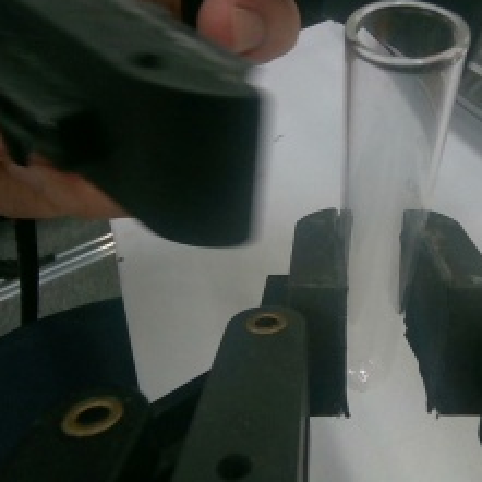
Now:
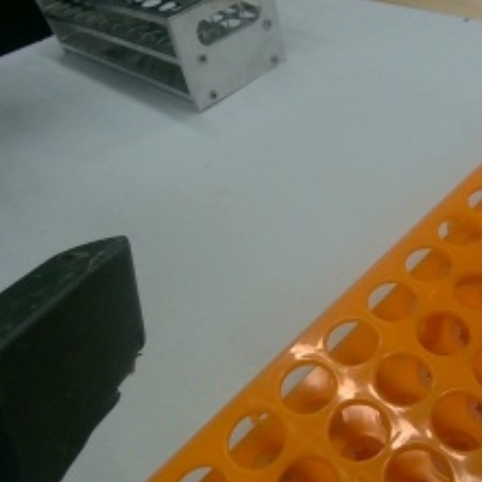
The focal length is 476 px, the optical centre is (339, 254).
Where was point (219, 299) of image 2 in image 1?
out of view
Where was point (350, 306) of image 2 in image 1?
out of view
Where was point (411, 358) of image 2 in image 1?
out of view
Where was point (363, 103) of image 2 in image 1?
out of view
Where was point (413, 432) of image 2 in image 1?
out of view
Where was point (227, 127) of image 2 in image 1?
out of view
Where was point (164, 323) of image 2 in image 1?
out of view
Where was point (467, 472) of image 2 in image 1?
out of view
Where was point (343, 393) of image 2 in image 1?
out of view
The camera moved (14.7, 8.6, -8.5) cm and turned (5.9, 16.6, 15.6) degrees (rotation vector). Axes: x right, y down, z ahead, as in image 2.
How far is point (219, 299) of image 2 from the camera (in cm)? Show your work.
In image 1: out of view, so can't triangulate
Estimated depth ≈ 25.0 cm
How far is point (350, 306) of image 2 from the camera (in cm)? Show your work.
In image 1: out of view, so can't triangulate
Estimated depth ≈ 17.6 cm
